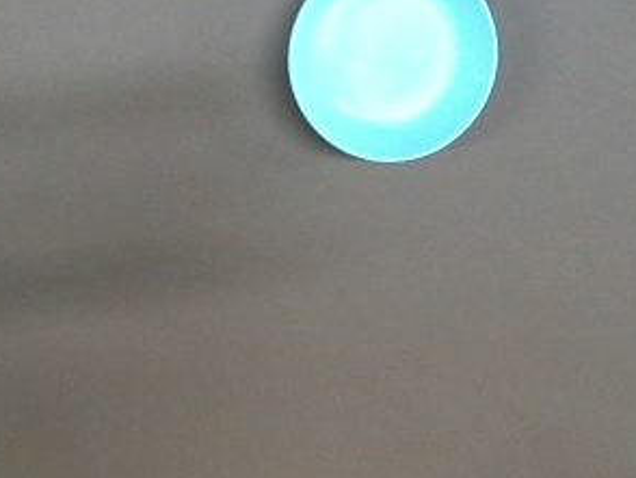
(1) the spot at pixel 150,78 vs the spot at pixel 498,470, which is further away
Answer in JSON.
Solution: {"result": "spot at pixel 498,470"}
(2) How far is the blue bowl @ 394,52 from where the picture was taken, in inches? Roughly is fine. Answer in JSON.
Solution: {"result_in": 20}
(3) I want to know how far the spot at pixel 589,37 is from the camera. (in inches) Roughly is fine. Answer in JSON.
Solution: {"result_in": 20}
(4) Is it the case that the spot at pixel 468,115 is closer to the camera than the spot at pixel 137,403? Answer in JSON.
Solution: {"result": true}
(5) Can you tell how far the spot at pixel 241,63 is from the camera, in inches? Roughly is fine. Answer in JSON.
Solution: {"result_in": 20}
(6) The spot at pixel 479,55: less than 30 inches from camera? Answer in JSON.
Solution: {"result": true}
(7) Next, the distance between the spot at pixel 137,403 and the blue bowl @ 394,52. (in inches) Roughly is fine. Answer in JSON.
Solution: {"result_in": 12}
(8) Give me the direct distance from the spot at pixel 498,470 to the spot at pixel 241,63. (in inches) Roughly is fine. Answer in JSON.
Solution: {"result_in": 14}
